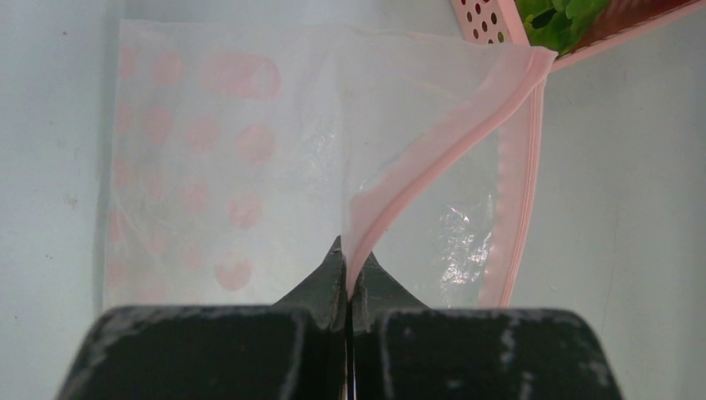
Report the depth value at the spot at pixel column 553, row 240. around 34.7 cm
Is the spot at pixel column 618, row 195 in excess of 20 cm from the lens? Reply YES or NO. YES
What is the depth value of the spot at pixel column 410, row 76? around 31.2 cm
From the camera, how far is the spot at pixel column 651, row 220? around 36.4 cm
